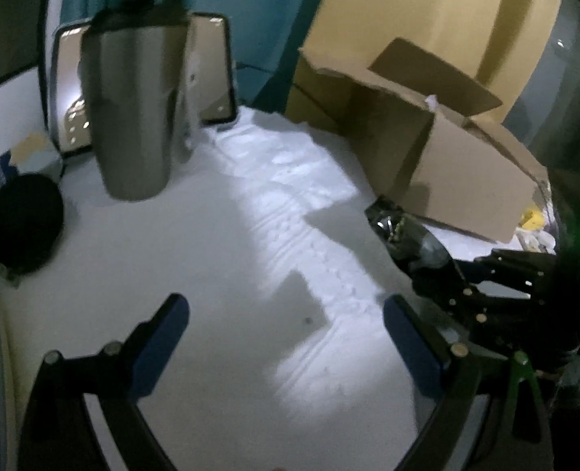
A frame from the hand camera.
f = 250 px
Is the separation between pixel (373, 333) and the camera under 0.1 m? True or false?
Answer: False.
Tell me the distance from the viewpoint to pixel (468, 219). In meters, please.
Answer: About 0.258 m.
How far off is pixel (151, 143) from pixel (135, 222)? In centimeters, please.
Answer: About 6.5 cm.
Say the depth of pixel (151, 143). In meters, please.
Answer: About 0.162 m.
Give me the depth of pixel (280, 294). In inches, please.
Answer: About 6.7 in.
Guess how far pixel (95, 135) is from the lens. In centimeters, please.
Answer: About 13.6 cm.
